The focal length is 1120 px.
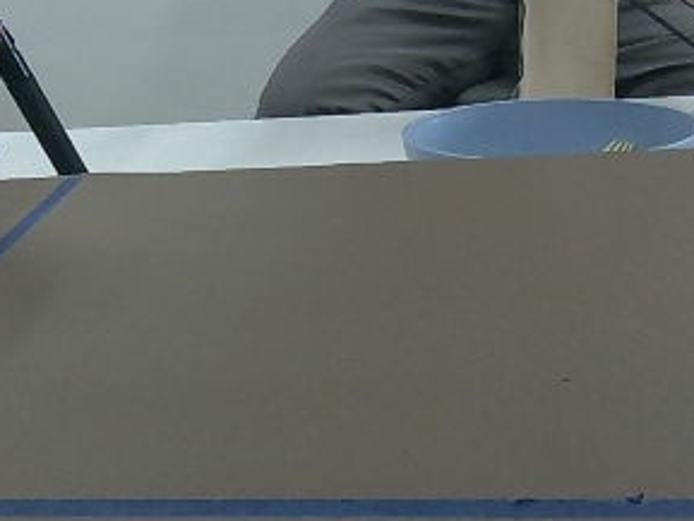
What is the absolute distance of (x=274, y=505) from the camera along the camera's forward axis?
12.27 inches

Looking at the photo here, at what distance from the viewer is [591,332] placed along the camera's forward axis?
0.421m

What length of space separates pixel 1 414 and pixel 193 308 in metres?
0.110

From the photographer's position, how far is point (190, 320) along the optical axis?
0.453 meters

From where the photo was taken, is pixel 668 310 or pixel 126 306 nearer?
pixel 668 310

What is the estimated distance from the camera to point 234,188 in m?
0.649

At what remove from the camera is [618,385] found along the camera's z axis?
378mm

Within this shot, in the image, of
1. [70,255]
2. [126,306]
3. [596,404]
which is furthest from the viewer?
[70,255]

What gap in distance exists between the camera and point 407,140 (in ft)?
2.521

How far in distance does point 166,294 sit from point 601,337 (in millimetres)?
183

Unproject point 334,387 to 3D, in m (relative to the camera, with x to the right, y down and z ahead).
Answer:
(-0.004, 0.044, 0.385)

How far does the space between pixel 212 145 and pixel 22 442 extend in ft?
2.957

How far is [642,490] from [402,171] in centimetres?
37.1

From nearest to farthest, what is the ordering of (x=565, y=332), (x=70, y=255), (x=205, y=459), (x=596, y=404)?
1. (x=205, y=459)
2. (x=596, y=404)
3. (x=565, y=332)
4. (x=70, y=255)

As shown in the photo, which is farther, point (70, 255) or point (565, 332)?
point (70, 255)

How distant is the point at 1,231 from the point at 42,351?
183 mm

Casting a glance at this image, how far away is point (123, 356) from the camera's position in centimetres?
42.0

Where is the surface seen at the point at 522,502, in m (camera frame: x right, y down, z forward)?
(0.048, 0.067, 0.309)

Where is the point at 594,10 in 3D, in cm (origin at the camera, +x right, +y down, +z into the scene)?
(25.9, -26.3, 122.6)

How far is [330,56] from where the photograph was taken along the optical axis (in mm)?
1461

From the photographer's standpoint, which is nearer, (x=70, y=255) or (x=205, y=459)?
(x=205, y=459)

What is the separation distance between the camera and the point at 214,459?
339 mm

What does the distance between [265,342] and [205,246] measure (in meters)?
0.132
